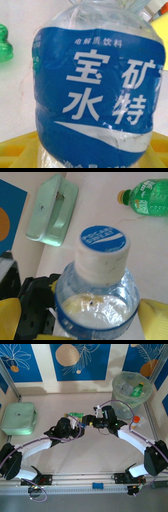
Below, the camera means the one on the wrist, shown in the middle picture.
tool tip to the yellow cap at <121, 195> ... 275 mm
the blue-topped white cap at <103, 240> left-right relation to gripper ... right
